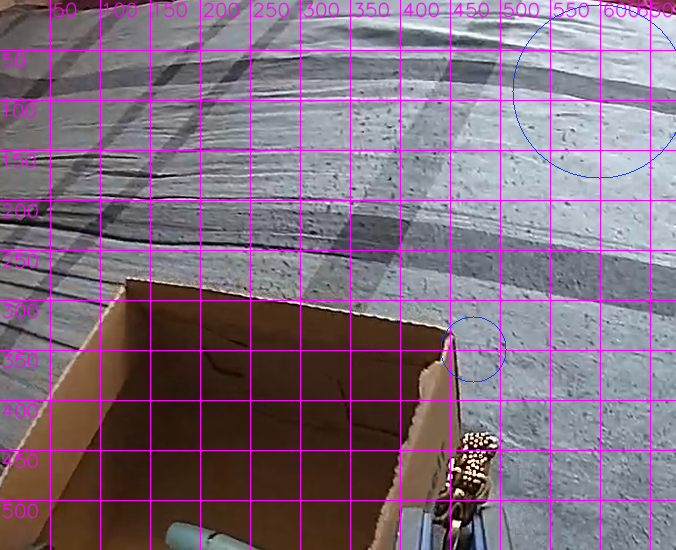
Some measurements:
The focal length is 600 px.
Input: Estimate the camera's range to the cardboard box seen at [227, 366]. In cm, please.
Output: About 38.9 centimetres.
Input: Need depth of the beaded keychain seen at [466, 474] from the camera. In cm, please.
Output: About 12.9 centimetres.
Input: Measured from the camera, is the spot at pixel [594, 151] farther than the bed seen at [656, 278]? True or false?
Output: True.
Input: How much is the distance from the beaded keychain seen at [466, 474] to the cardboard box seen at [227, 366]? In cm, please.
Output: About 28.0 centimetres.
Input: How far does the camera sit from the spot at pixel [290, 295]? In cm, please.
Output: About 47.8 centimetres.
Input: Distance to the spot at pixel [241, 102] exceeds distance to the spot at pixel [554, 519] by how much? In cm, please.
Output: About 41.3 centimetres.
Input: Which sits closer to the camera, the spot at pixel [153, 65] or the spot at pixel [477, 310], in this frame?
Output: The spot at pixel [477, 310].
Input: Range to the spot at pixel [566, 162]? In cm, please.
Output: About 54.3 centimetres.
